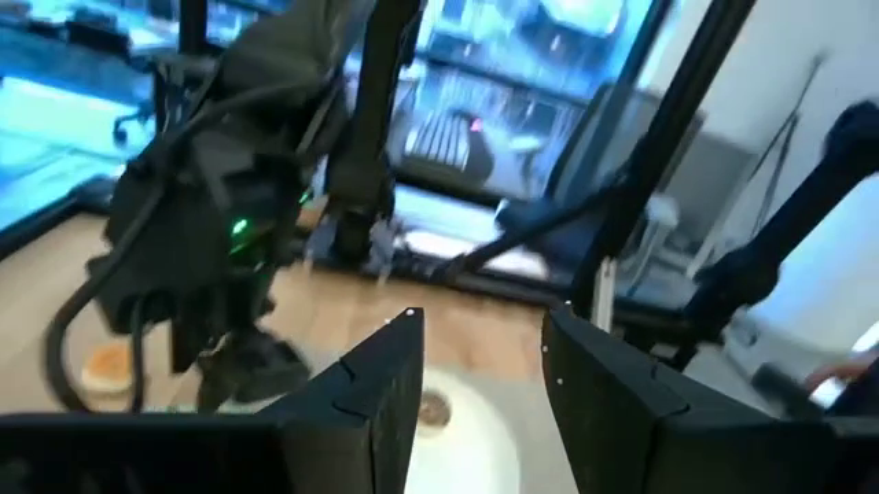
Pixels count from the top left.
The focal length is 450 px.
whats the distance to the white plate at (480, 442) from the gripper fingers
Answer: 14.9 inches, roughly.
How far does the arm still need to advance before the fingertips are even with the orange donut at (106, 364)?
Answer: Close to 9.4 inches.
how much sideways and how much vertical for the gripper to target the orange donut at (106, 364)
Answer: The move is 12.4 inches to the left and 6.9 inches down.
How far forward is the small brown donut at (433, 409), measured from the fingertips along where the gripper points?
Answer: The small brown donut at (433, 409) is 10.7 inches ahead.
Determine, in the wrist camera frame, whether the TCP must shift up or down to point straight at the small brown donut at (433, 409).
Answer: Direction: down.
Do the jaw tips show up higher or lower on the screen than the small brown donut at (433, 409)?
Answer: In the photo, the jaw tips appear higher than the small brown donut at (433, 409).
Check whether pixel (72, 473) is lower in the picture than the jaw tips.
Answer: Yes.
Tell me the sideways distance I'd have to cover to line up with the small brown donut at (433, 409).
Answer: Looks like 0.9 inches to the left.
